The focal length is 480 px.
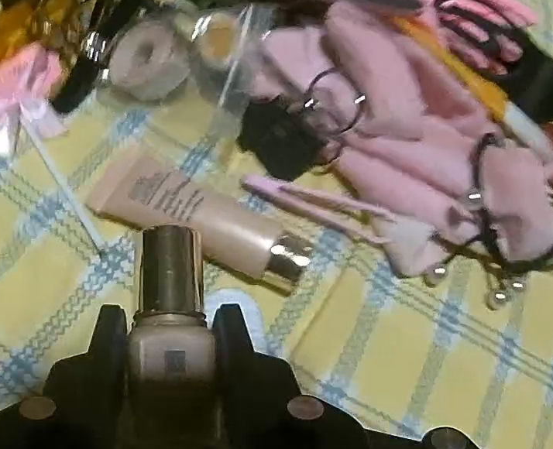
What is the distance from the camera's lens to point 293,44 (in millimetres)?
183

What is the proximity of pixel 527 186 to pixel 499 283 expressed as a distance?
3.8cm

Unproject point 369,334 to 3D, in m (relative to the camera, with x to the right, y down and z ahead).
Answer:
(0.031, 0.036, 0.153)

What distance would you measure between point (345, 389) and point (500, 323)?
0.07 m

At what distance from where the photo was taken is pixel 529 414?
0.494 ft

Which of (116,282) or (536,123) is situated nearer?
(116,282)

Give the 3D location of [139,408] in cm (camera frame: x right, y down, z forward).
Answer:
(-3.1, 4.4, 10.4)

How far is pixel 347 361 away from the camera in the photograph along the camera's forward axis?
5.78 inches

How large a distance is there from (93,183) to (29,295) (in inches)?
1.78

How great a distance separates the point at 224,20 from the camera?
17.6cm

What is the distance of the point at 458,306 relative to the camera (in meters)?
0.17

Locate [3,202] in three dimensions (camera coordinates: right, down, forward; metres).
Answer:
(-0.093, -0.007, 0.144)

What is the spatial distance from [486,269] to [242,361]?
118 mm

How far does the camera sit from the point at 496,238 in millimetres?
167

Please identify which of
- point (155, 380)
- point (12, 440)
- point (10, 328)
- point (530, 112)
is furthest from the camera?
point (530, 112)

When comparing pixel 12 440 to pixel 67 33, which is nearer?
pixel 12 440

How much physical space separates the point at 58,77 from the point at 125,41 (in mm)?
32

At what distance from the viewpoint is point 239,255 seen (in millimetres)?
143

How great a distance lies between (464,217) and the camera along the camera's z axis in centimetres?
16.5

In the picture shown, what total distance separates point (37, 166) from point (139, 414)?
3.86 inches

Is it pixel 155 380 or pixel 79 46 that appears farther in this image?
pixel 79 46

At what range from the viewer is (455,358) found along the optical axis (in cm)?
15.5

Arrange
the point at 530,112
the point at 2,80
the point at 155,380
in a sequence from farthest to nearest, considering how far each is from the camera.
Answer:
1. the point at 530,112
2. the point at 2,80
3. the point at 155,380
